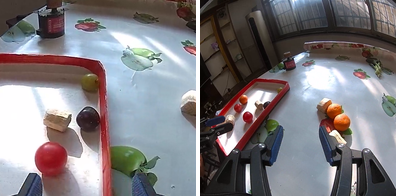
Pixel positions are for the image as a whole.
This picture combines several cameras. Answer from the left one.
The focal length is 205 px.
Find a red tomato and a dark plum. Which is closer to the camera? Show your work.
Red tomato: at (50, 158), depth ≈ 18.5 cm
Dark plum: at (87, 118), depth ≈ 23.2 cm
Comparison: 18.5 < 23.2
Answer: red tomato
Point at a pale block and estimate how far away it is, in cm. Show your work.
Location: (57, 119)
Endpoints: (45, 115), (69, 123)
Apparent span = √((69 - 45)² + (123 - 115)²) = 25 px
Actual span ≈ 2.9 cm
Distance = focal length × actual span / apparent span = 205 × 2.9 / 25 = 23.8 cm
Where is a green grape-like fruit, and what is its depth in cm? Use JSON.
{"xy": [90, 82], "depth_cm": 27.9}
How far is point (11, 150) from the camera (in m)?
0.214
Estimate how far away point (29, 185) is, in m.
0.101
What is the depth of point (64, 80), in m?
0.302
